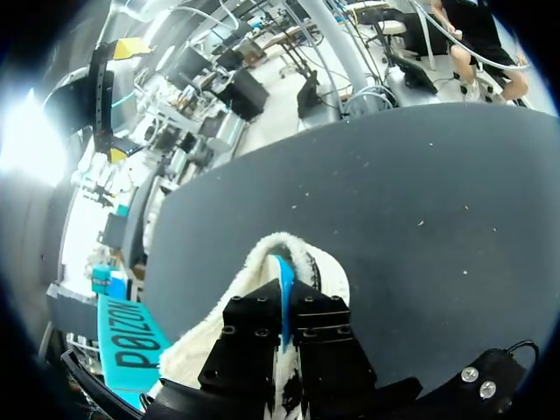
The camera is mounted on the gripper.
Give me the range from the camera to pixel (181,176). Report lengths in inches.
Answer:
In camera coordinates, pixel (181,176) has a depth of 105 in.
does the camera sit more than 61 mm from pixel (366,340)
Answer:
Yes.
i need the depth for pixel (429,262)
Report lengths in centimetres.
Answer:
From where the picture was taken, pixel (429,262) is about 10 cm away.
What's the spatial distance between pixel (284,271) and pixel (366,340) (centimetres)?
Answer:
Pixel (366,340) lies at a distance from pixel (284,271) of about 8 cm.
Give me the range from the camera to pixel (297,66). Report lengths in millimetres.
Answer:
Pixel (297,66) has a depth from the camera of 905 mm.
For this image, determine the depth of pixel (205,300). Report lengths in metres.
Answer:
The camera sees pixel (205,300) at a depth of 0.22 m.
